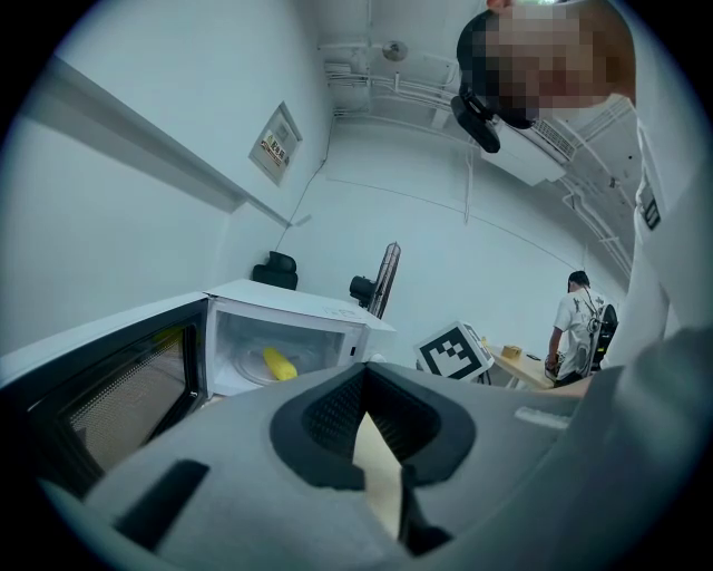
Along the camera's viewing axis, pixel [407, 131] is one hundred sixty centimetres out.
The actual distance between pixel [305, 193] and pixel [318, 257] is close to seventy-four centimetres.
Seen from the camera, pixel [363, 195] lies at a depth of one hundred sixty-seven centimetres.
